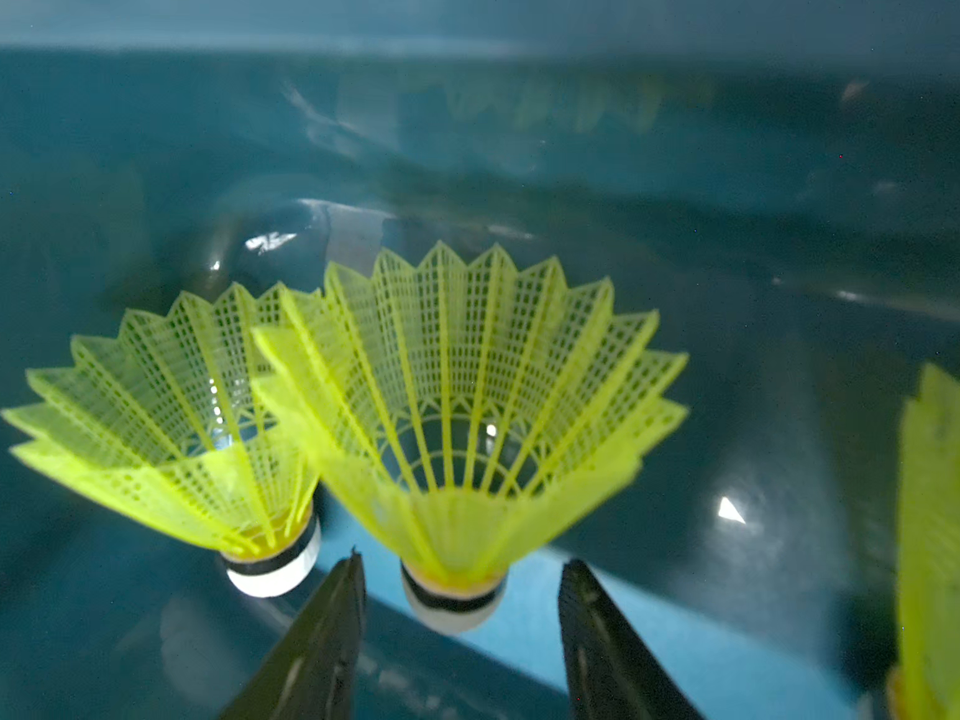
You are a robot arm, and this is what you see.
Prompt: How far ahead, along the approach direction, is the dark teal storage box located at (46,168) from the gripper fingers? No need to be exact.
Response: 2 cm

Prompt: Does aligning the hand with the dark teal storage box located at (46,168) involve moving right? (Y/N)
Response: N

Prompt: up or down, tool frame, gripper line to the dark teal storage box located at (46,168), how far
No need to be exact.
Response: 8 cm up

